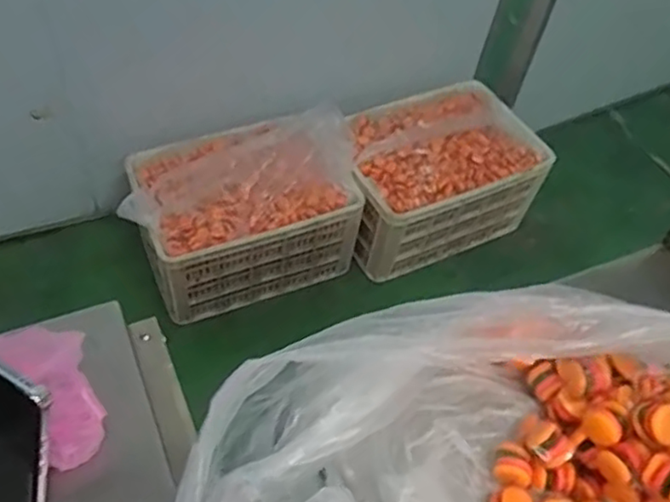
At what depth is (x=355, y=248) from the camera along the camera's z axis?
1633 mm

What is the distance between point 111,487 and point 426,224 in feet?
3.61

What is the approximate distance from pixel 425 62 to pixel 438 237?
501mm

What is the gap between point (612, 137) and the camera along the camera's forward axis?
2058 mm

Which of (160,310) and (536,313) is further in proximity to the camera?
(160,310)

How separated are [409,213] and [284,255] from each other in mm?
300

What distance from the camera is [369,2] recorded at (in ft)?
5.15

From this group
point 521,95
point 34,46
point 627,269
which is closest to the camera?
point 627,269

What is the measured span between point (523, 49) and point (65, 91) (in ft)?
3.78

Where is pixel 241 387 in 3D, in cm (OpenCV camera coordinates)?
(-7.2, 10.5, 49.0)

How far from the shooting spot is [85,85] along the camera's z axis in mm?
1373

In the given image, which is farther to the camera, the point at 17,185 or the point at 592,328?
the point at 17,185

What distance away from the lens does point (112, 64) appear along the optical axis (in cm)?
133.4

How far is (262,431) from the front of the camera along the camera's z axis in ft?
1.80

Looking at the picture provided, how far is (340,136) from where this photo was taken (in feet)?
5.02

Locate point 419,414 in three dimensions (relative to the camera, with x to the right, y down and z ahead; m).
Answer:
(0.071, 0.141, 0.566)

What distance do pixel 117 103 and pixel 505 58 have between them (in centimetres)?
102.8

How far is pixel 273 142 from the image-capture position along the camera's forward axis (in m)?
1.43

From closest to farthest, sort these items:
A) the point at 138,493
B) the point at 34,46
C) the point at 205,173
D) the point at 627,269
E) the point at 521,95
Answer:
the point at 138,493 < the point at 627,269 < the point at 34,46 < the point at 205,173 < the point at 521,95

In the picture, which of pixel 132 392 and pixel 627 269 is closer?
pixel 132 392

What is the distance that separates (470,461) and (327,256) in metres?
1.05

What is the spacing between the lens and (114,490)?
59.9cm

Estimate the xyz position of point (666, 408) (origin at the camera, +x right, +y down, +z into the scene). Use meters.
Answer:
(0.240, 0.116, 0.500)
